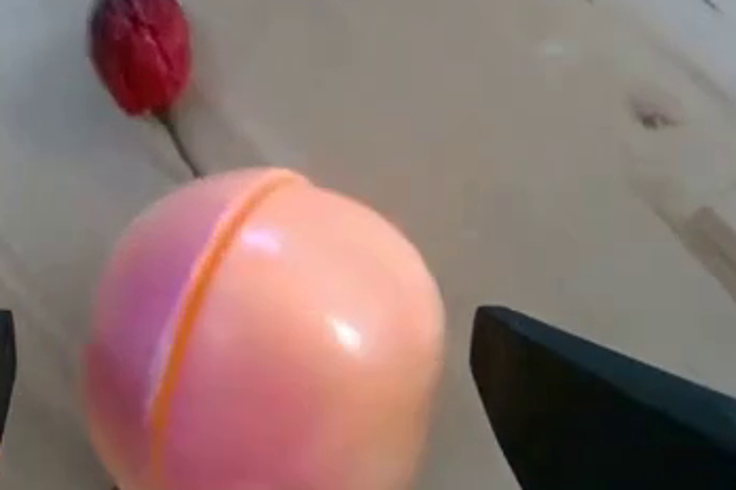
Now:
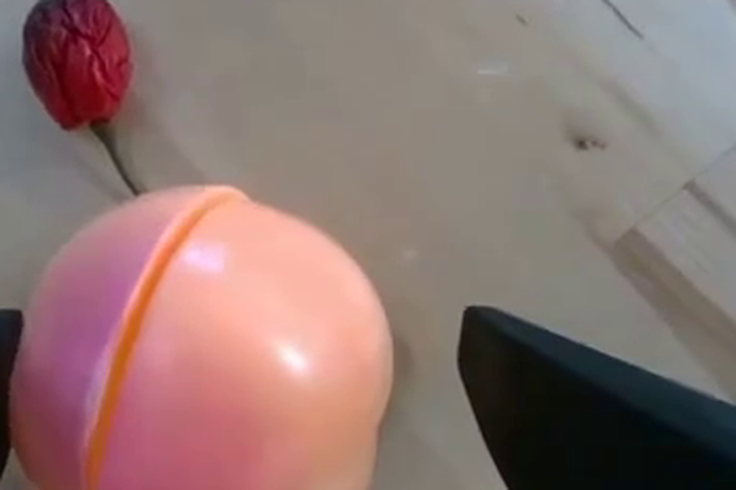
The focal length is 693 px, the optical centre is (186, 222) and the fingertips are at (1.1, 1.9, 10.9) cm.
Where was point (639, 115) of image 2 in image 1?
[715, 91]
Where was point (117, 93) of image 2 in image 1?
[179, 80]
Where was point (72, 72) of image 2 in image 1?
[136, 62]
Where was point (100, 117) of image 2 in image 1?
[162, 103]
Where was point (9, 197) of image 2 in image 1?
[76, 179]
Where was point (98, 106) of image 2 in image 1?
[160, 93]
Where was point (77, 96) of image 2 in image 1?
[140, 83]
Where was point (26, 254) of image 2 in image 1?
[94, 233]
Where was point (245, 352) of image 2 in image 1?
[301, 331]
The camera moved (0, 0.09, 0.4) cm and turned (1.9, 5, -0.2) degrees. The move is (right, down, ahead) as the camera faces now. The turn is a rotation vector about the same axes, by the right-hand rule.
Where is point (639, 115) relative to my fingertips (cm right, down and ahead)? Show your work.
Match in image 1: (715, 91)
Lens distortion: small, but the parallax is too slight for a reliable depth
Depth by eye ≈ 11.2 cm
Right of the camera = (x − centre x) × depth / focal length = (639 − 186) × 11.2 / 693 = 7.3 cm
Down from the camera = (y − centre y) × depth / focal length = (115 − 222) × 11.2 / 693 = -1.7 cm
Offset = (right, down, depth) − fingertips = (7.3, -1.7, 11.2) − (1.1, 1.9, 10.9) = (6.2, -3.6, 0.3) cm
Between the fingers? no
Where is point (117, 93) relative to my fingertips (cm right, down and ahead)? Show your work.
Match in image 1: (179, 80)
Lens distortion: small
Corrected for the turn = (179, 80) rotated by (-1.9, -5, 0.2) degrees = (119, 103)
Disparity in y = 103 − 93 = 10 px
Pixels from centre = 103 − 222 = -119 px
Depth = (focal length × move down − pixels from centre × move ahead) / disparity = (693 × 0.09 − (-119) × 0.4) / 10 = (62.37 − (-47.6)) / 10 = 109.97 / 10 = 11.0 cm
Right of the camera = (x − centre x) × depth / focal length = (117 − 186) × 11.0 / 693 = -1.1 cm
Down from the camera = (y − centre y) × depth / focal length = (93 − 222) × 11.0 / 693 = -2.0 cm
Offset = (right, down, depth) − fingertips = (-1.1, -2.0, 11.0) − (1.1, 1.9, 10.9) = (-2.2, -3.9, 0.1) cm
Between the fingers? no
